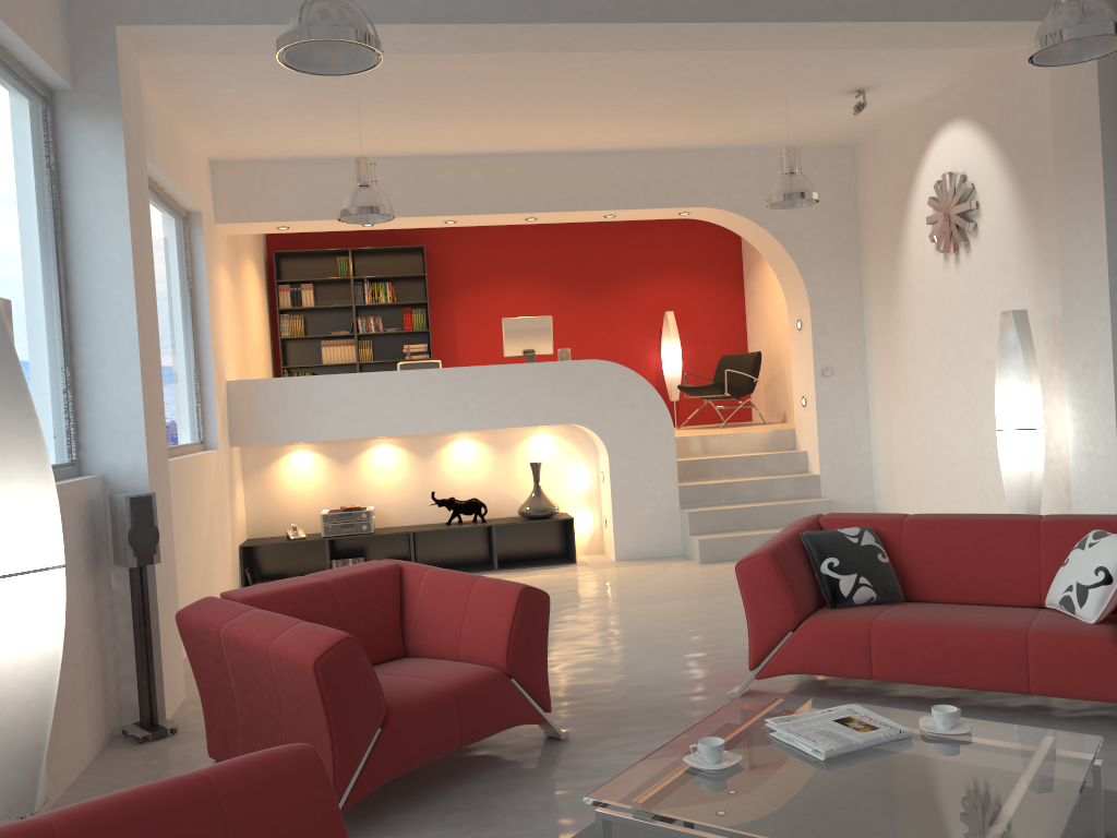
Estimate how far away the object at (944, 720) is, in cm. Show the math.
Endpoints: (918, 724), (970, 724)
Actual size ≈ 16.3 cm
Apparent size = 970 - 918 = 52 px
Focal length ≈ 970 px
Distance from the camera = focal length × actual size / apparent size = 970 × 16.3 / 52 = 304.1 cm
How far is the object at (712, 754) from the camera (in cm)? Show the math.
Endpoints: (683, 757), (742, 757)
Actual size ≈ 17.9 cm
Apparent size = 742 - 683 = 59 px
Distance from the camera = focal length × actual size / apparent size = 970 × 17.9 / 59 = 294.3 cm
